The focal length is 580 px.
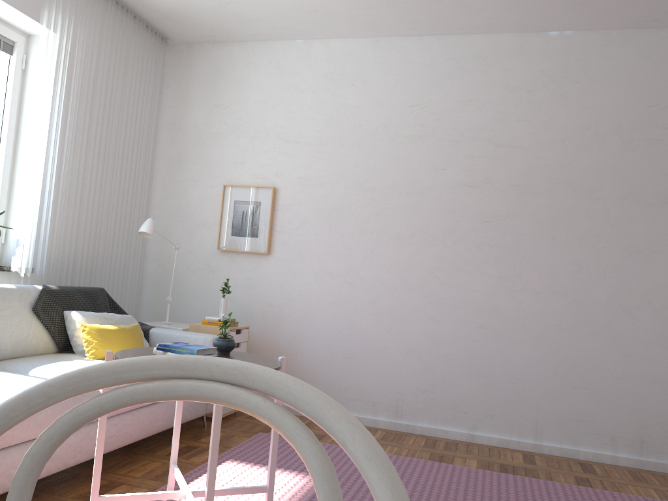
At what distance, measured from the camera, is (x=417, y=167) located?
4.25 meters

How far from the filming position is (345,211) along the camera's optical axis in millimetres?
4379

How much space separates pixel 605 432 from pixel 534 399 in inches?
18.7

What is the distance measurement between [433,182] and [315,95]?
117 centimetres

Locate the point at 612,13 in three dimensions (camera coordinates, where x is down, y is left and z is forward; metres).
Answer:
(-1.60, -1.80, 3.74)

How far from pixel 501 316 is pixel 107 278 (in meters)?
2.86

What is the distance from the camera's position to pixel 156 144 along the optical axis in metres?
4.86

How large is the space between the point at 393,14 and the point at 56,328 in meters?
2.99

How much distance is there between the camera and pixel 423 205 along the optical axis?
166 inches

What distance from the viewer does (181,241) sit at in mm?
4741

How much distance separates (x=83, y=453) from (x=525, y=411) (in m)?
2.79

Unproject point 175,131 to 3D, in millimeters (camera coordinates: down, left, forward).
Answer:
(-1077, 1325, 4824)

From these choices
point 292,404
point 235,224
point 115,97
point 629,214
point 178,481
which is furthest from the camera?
point 235,224

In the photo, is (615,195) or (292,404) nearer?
(292,404)

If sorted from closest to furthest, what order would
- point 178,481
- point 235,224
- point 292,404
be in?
point 292,404, point 178,481, point 235,224

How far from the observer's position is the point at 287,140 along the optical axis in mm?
4545

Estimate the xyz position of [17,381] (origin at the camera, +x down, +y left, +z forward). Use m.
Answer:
(0.52, 1.35, 2.48)

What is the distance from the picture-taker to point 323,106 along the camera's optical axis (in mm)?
4484

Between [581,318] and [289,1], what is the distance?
9.61ft

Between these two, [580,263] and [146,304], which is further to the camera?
[146,304]

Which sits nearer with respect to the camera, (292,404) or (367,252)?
(292,404)

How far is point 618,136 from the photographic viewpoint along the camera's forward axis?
12.8 feet

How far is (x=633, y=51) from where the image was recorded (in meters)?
3.91
